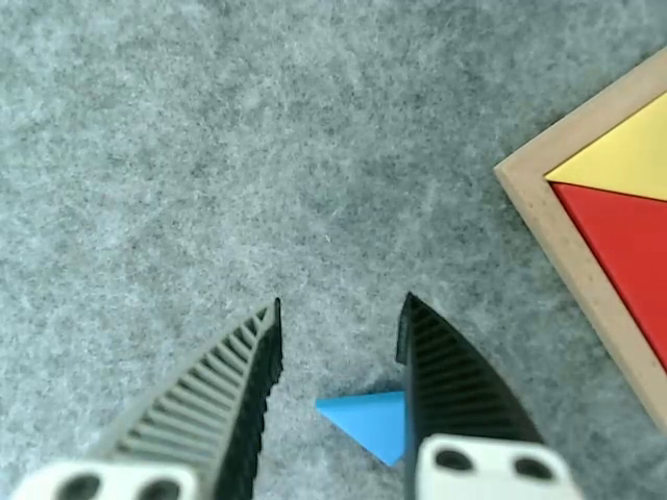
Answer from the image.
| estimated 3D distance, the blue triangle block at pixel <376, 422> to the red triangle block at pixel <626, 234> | 0.10 metres. |
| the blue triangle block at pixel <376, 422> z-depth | 0.16 metres. |
